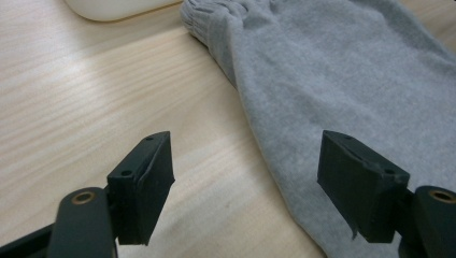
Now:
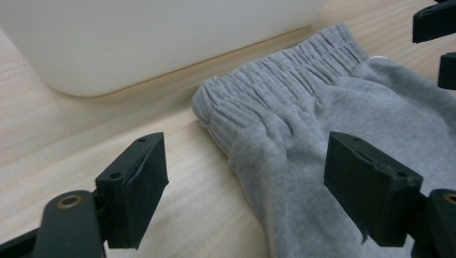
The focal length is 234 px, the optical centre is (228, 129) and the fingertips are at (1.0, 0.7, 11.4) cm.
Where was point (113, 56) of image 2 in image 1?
out of view
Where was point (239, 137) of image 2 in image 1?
[212, 19]
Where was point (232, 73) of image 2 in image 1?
out of view
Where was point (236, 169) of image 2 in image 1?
[213, 50]
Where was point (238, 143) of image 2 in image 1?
[212, 24]
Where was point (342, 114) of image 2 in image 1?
[292, 7]
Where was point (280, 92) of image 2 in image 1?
out of view
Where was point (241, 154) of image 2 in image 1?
[213, 31]
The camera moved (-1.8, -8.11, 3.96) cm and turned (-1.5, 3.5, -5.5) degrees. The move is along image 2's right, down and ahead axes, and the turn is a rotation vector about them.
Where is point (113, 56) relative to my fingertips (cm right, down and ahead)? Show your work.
Same point in image 1: out of view, so can't triangulate
Depth by eye ≈ 13.1 cm
Right of the camera = (x - centre x) * depth / focal length = (113 - 228) * 13.1 / 234 = -6.4 cm
Down from the camera = (y - centre y) * depth / focal length = (56 - 129) * 13.1 / 234 = -4.1 cm
From the fingertips = (right, down, depth) - fingertips = (-6.4, -4.1, 13.1) - (1.0, 0.7, 11.4) = (-7.4, -4.8, 1.7) cm
If I closed now, would that point be between the fingertips? no
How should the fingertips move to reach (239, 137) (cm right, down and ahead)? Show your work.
Same point in image 1: (212, 19)
Lens distortion: small
Without the rotation = (212, 19) rotated by (1.5, -3.5, 5.5) degrees = (208, 9)
Shift in y = 9 - 137 = -128 px
Pixels from centre = 9 - 129 = -120 px
Depth = (focal length * move down - pixels from centre * move ahead) / shift = (234 * (-8.11) - (-120) * 3.96) / (-128) = (-1897.74 - (-475.2)) / (-128) = -1422.54 / (-128) = 11.1 cm
Right of the camera = (x - centre x) * depth / focal length = (239 - 228) * 11.1 / 234 = 0.5 cm
Down from the camera = (y - centre y) * depth / focal length = (137 - 129) * 11.1 / 234 = 0.4 cm
From the fingertips = (right, down, depth) - fingertips = (0.5, 0.4, 11.1) - (1.0, 0.7, 11.4) = (-0.5, -0.3, -0.3) cm
If I closed now, would that point be between the fingertips? yes
